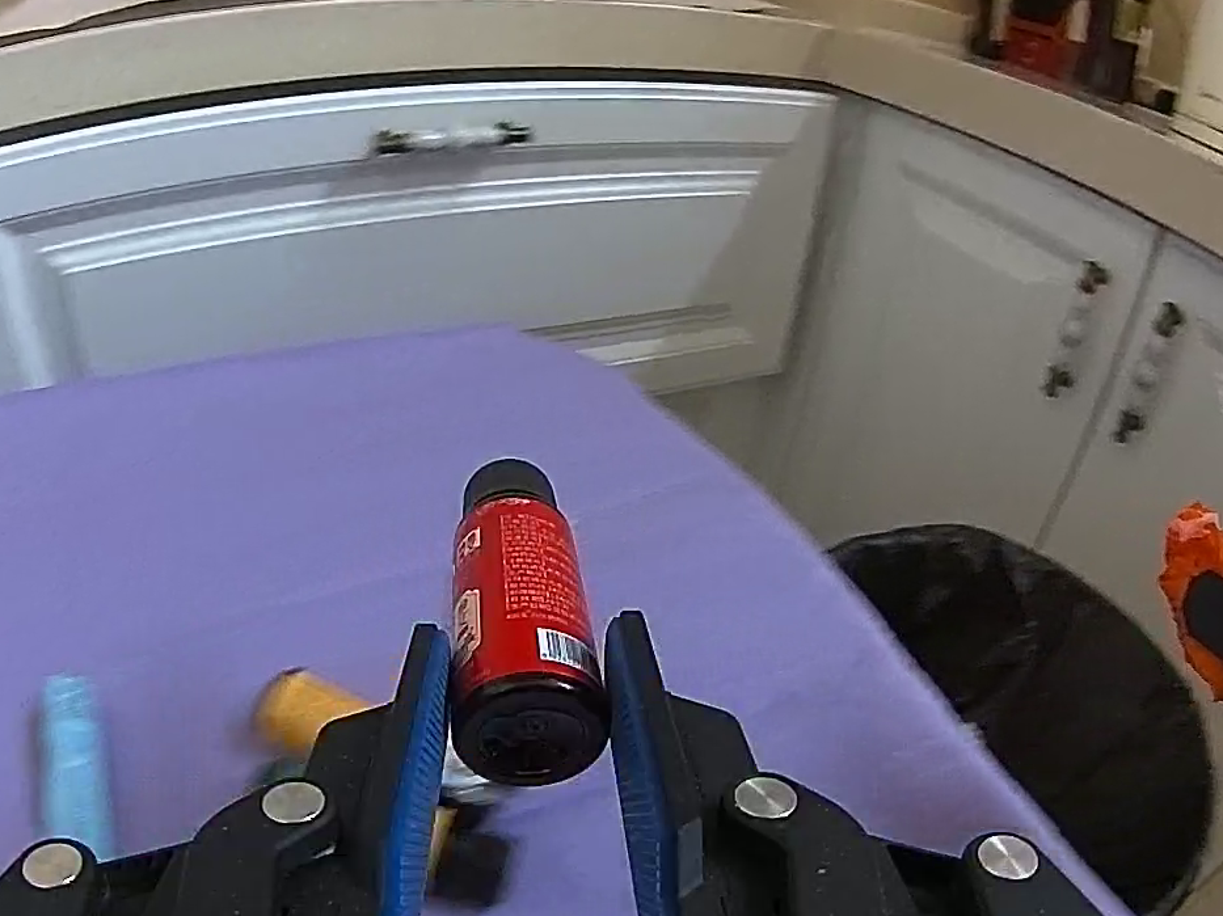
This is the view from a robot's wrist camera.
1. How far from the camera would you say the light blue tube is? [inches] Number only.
7
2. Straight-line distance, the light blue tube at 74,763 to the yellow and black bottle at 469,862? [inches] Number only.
5
